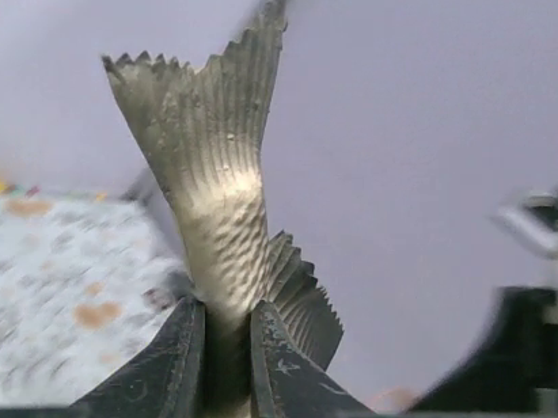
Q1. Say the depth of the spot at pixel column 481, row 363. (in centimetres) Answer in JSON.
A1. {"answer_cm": 33.9}

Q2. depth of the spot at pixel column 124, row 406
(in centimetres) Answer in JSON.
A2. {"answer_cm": 7.7}

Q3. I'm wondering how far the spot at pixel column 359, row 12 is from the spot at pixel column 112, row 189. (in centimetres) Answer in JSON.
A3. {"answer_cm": 49.5}

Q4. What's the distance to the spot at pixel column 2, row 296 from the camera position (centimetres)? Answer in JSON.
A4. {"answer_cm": 65.3}

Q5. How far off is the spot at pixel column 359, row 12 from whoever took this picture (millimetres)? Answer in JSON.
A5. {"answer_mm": 860}

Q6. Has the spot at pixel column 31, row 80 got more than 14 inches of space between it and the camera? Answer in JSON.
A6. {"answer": true}

